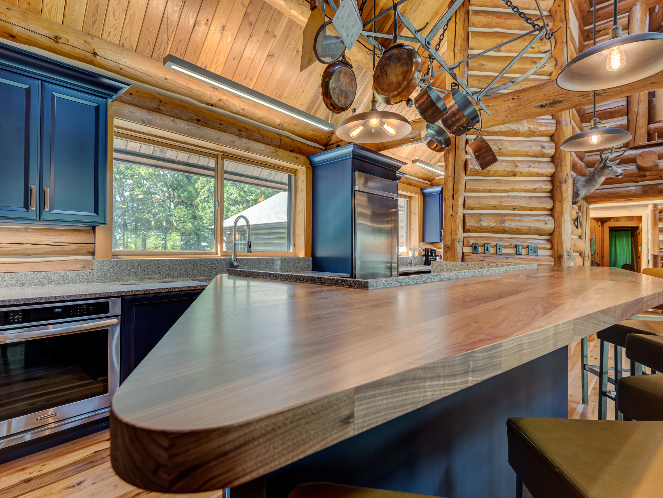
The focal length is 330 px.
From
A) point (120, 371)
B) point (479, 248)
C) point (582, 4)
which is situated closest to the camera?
point (120, 371)

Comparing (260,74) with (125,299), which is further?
(260,74)

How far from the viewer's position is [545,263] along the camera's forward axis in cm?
393

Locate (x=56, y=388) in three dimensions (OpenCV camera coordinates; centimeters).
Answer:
(-168, 85, 194)

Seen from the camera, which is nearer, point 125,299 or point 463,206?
point 125,299

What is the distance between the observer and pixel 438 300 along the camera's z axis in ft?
3.13

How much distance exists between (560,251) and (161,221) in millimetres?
4322

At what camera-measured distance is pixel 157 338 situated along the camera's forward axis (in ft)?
7.74

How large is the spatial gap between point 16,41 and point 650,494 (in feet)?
12.1

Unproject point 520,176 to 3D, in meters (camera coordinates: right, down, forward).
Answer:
(2.17, -0.84, 3.93)

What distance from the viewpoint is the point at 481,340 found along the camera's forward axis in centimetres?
49

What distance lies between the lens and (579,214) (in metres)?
4.82

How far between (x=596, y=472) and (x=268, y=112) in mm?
3849

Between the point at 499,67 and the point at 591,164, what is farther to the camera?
the point at 591,164

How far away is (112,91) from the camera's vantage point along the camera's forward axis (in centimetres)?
242

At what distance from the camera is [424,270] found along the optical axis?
5.36 meters

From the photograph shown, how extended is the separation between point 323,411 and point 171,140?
3.64m

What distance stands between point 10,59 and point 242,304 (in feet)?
8.14

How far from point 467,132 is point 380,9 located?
9.54 ft

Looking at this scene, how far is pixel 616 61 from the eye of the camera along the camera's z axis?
155cm

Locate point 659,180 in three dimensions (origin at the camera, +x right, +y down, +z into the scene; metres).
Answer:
(5.07, -1.07, 5.41)

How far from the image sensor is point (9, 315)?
176 cm

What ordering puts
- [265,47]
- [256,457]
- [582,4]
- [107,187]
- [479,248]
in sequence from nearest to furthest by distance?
[256,457], [107,187], [265,47], [479,248], [582,4]
